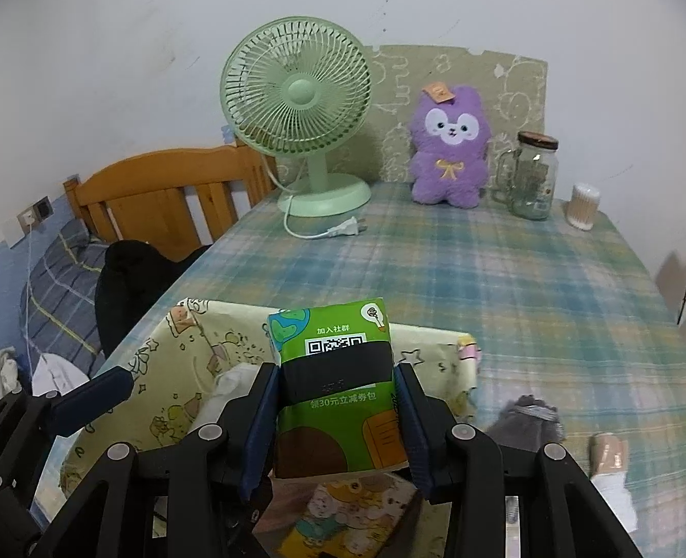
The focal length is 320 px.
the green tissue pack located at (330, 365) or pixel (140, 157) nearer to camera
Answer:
green tissue pack located at (330, 365)
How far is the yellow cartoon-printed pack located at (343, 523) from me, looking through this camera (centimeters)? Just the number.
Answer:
12.6
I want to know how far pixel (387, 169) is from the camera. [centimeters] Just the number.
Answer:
61.1
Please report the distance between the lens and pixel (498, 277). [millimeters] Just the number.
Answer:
349
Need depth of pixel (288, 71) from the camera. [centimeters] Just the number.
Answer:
34.9
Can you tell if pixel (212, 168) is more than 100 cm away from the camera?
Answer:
No
